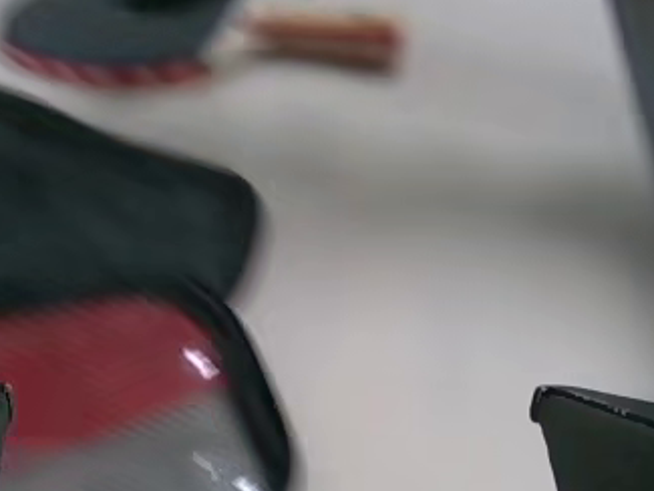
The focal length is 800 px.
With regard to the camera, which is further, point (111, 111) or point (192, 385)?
point (111, 111)

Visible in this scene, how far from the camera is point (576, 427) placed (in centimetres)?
9.8

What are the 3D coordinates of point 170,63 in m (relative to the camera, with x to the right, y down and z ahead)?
(-0.089, -0.103, 0.457)

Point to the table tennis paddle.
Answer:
(172, 35)

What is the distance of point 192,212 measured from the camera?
0.355m

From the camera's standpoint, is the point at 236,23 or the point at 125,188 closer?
the point at 125,188

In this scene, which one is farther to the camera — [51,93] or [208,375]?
[51,93]

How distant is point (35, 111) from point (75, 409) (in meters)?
0.210

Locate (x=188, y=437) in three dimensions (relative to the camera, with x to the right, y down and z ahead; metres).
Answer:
(-0.046, 0.064, 0.258)

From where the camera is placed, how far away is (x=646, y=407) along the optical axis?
89 millimetres

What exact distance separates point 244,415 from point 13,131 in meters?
0.215

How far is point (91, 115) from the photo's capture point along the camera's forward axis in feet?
1.405

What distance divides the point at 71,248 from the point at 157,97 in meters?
0.148

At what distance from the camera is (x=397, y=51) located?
492 millimetres

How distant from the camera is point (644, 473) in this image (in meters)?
0.083

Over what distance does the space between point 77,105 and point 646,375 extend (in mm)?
312

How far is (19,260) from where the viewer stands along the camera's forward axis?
0.311m

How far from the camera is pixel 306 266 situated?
34.2 cm
